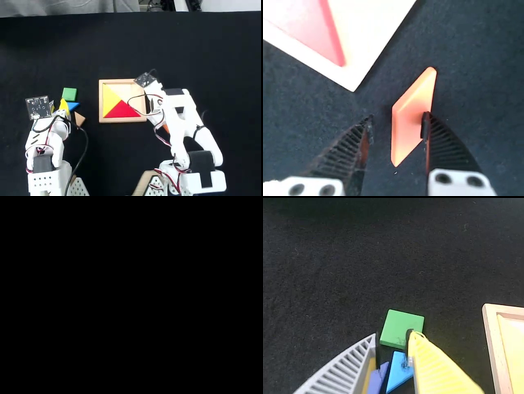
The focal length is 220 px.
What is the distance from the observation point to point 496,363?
0.191 m

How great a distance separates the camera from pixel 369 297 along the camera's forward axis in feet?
0.754

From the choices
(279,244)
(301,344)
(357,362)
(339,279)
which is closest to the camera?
(357,362)

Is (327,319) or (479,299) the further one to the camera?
(479,299)

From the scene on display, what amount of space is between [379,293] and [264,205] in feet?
0.729

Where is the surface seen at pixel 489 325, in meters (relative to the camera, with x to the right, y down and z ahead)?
(0.091, 0.028, 0.214)

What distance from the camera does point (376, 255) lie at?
0.885 ft

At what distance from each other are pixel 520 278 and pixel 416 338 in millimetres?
192

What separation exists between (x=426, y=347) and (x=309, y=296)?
0.491 feet

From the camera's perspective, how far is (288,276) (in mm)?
239

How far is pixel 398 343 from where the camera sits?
192 millimetres

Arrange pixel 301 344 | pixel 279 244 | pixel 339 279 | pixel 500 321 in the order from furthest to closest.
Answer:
pixel 279 244 > pixel 339 279 > pixel 500 321 > pixel 301 344

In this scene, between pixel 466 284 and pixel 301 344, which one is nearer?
pixel 301 344

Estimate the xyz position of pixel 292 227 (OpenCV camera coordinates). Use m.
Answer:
(-0.129, -0.087, 0.289)

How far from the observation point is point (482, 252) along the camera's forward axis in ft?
0.935

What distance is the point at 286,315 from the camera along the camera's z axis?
0.690 feet

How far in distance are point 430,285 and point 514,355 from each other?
0.104 m

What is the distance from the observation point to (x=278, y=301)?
219 mm

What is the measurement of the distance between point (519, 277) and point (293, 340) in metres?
0.249

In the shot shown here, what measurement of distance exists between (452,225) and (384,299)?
0.531 feet

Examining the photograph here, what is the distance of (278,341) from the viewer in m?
0.194

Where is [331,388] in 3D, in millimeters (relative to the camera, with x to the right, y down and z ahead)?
(-25, 37, 89)
